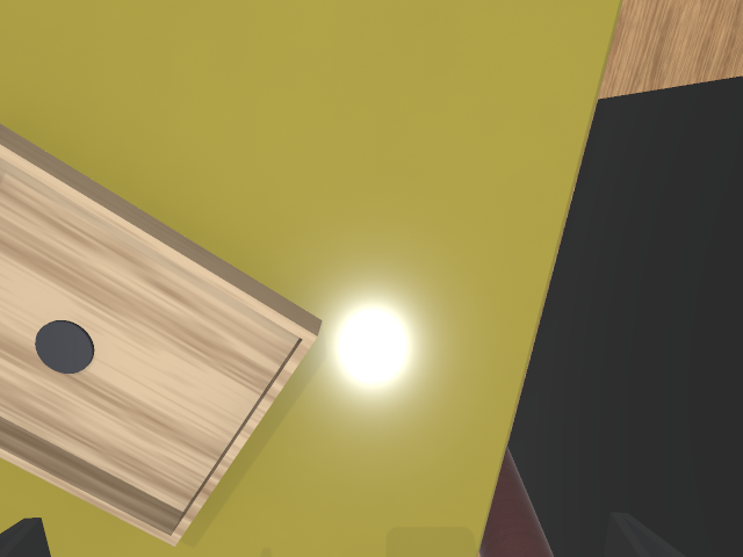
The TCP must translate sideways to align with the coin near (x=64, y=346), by 12.9 centimetres left.
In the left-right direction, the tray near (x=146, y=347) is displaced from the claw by 9.3 centimetres left.
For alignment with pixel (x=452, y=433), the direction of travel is right.
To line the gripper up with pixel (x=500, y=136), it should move 6.1 centimetres right and 7.1 centimetres up.
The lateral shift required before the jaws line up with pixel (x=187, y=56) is 6.3 centimetres left.
